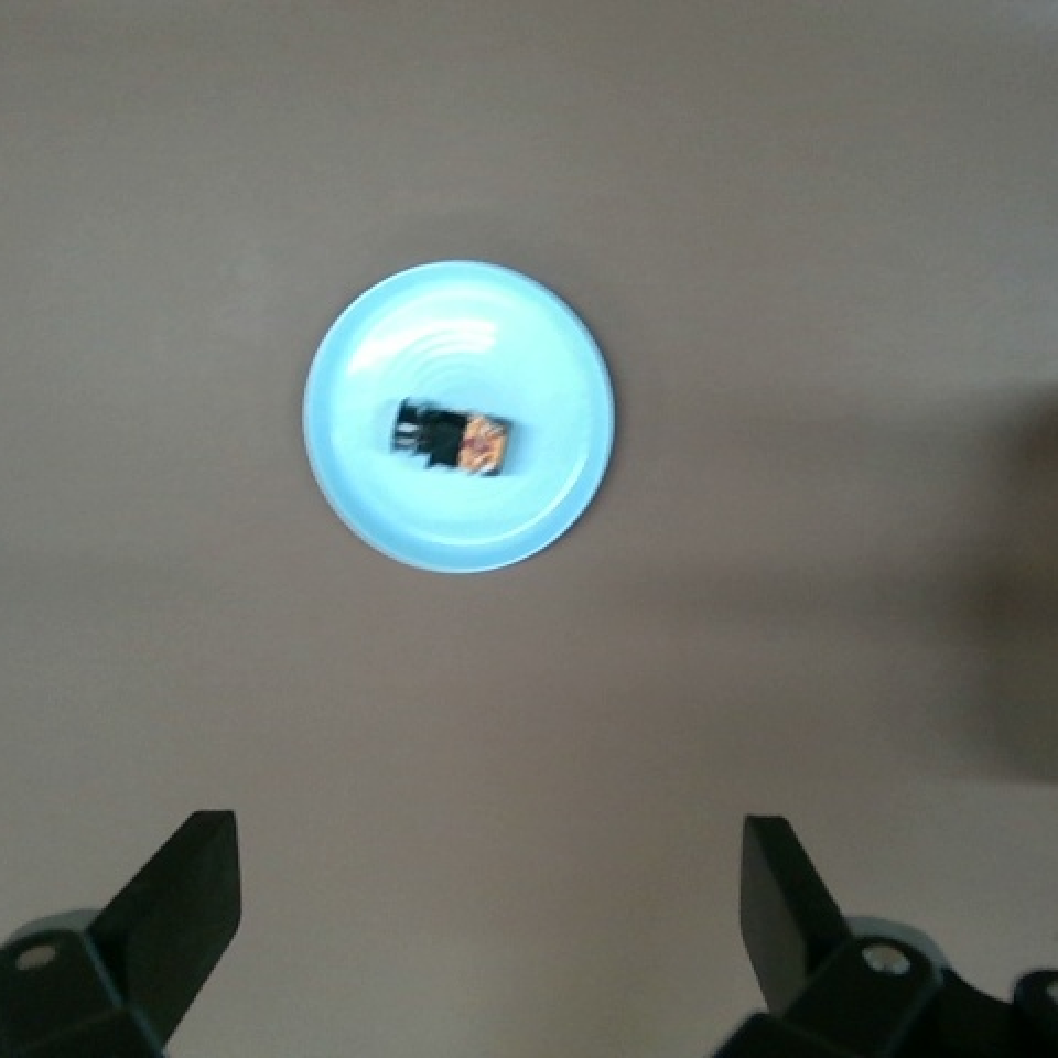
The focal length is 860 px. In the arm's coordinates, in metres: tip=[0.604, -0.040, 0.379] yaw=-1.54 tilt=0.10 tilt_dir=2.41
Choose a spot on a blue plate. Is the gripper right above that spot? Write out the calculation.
Blue plate: pixel (461, 336)
Spot straight below the gripper: (571, 538)
Gap right in the picture ≈ -0.064 m
Gap up in the picture ≈ 0.126 m
Picture right, in the arm's axes = (cos(yaw), sin(yaw)) = (cos(-1.54), sin(-1.54)) = (0.031, -1.000)
Picture up, in the arm's axes = (-sin(yaw), cos(yaw)) = (1.000, 0.031)
Move = gap right × picture right + gap up × picture up = -0.064 × (0.031, -1.000) + 0.126 × (1.000, 0.031) = (0.124, 0.068) m
Target = tip + move = (0.604, -0.040) + (0.124, 0.068) = (0.728, 0.028) m
Length of the move = √(0.124² + 0.068²) = 0.141 m
Lined up (within 0.02 m)? 0.141 ≥ 0.02, so no
